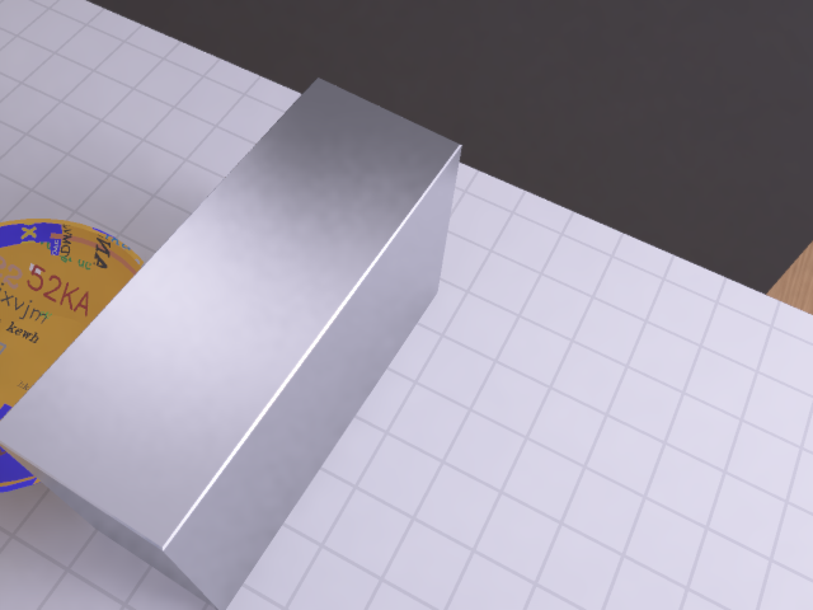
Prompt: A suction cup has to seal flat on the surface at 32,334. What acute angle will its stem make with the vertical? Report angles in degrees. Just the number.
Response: 0

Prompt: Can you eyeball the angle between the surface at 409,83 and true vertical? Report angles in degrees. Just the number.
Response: 0

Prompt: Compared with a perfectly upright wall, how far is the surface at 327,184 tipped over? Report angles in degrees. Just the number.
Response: 90

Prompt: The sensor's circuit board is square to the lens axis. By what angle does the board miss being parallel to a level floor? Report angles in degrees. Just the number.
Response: 30

